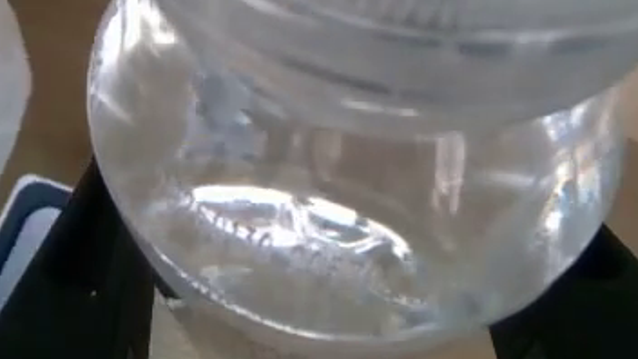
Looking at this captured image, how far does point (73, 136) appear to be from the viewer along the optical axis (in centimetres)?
39.6

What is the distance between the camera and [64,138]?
15.47 inches

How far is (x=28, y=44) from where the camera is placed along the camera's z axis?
415 millimetres

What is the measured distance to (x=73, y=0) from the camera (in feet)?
1.456
